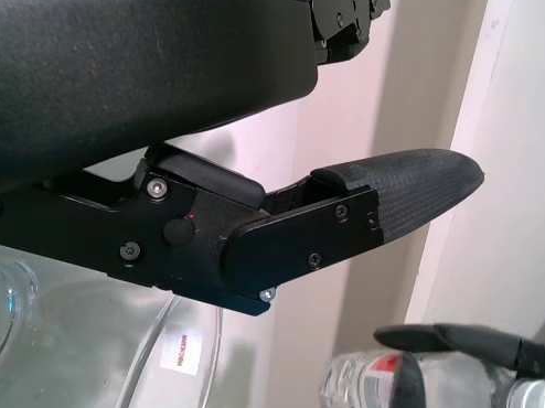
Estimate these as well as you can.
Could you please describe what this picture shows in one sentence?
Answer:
A black mechanical gripper finger with a textured tip extends over a pale surface, with clear round containers at the lower left and a clear labelled bottle by black gripper fingers at the lower right.
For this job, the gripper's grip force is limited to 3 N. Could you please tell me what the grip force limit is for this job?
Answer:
3 N
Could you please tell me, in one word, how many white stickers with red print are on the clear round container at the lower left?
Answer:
One
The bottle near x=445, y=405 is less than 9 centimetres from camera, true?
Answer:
no
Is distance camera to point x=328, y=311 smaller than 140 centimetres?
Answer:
yes
